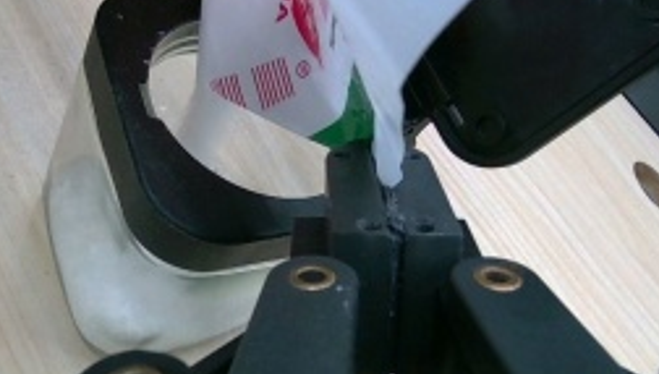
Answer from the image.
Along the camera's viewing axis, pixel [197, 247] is 5in out.
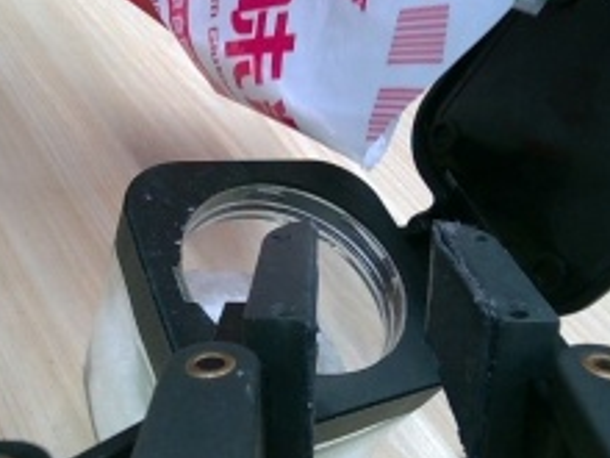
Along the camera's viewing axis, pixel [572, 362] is 3in out.
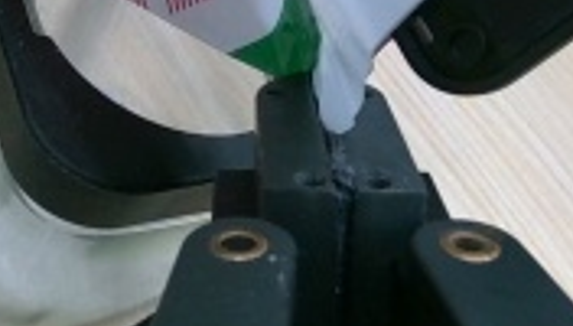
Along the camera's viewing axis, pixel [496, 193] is 12in out.
